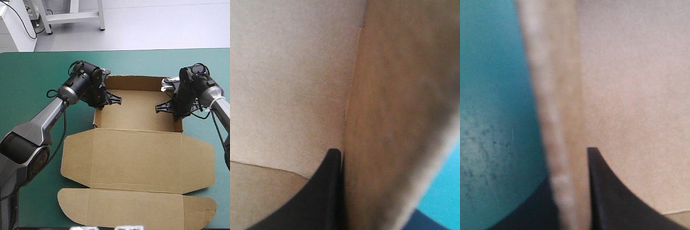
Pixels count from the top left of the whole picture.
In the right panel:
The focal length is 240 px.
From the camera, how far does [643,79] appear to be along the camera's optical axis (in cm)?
18.6

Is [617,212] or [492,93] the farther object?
[492,93]

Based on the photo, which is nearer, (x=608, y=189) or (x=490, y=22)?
(x=608, y=189)

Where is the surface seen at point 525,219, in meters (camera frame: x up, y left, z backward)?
(-0.027, 0.013, -0.064)

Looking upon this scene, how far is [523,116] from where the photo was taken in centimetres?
19.0

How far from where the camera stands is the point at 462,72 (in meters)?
0.182

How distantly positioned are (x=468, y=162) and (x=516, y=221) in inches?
6.01

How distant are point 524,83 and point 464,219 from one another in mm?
128

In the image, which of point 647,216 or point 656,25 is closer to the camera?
point 647,216

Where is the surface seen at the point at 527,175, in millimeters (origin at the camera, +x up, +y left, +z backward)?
(-50, 39, -200)

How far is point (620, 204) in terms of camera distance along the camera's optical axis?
7.1 centimetres

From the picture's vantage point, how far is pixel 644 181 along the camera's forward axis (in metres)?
0.203

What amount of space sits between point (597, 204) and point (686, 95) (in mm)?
147

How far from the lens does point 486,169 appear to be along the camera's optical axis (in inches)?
7.84

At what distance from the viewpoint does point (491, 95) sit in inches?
7.33

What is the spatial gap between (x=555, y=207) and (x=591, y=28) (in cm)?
14.2

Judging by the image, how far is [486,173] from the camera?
200 mm
